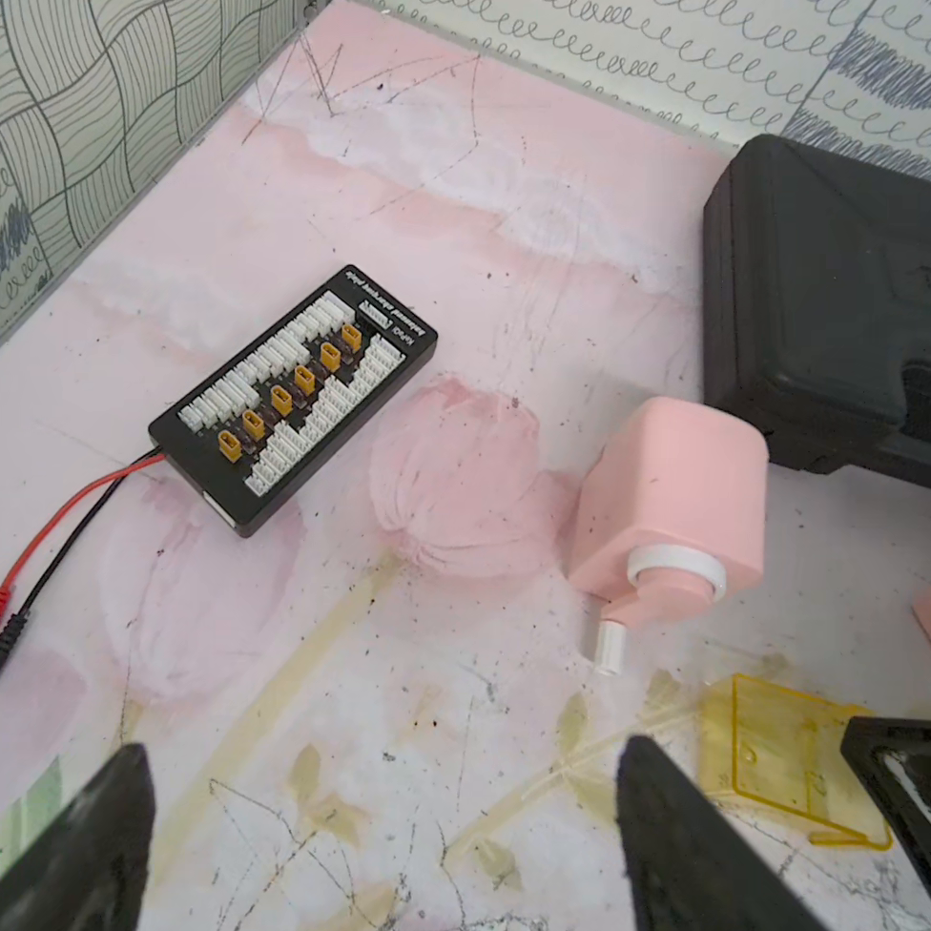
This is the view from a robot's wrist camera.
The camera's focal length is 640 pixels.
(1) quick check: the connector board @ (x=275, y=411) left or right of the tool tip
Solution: Left, that's it.
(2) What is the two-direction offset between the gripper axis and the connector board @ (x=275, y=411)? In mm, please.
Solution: Move the gripper 54 mm left and 53 mm down.
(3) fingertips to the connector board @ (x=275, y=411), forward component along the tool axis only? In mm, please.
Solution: 218 mm more.
